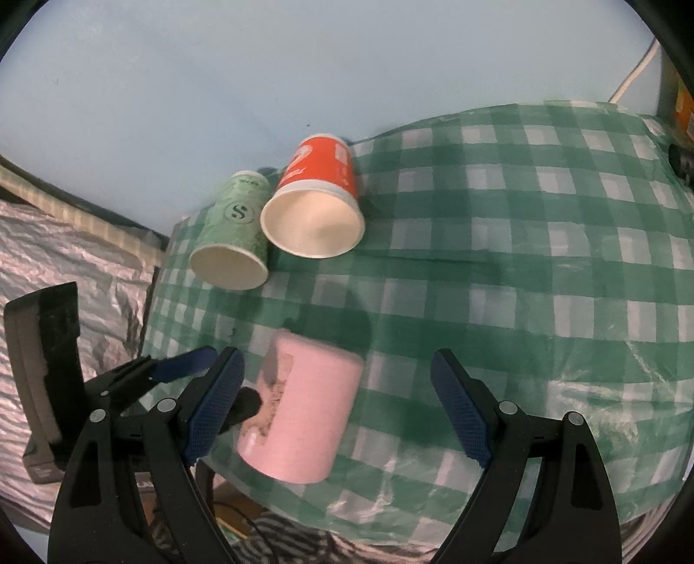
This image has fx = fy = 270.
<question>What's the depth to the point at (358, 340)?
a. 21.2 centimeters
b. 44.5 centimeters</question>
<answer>a. 21.2 centimeters</answer>
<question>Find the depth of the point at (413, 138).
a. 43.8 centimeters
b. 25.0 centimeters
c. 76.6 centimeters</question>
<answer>b. 25.0 centimeters</answer>
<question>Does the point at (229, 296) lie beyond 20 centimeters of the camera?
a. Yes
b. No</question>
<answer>a. Yes</answer>
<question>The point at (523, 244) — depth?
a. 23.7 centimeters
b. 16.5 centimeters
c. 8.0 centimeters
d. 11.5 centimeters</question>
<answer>b. 16.5 centimeters</answer>
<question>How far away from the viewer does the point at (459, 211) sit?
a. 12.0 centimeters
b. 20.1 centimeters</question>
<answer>b. 20.1 centimeters</answer>
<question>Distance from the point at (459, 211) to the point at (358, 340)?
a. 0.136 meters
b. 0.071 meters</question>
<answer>a. 0.136 meters</answer>
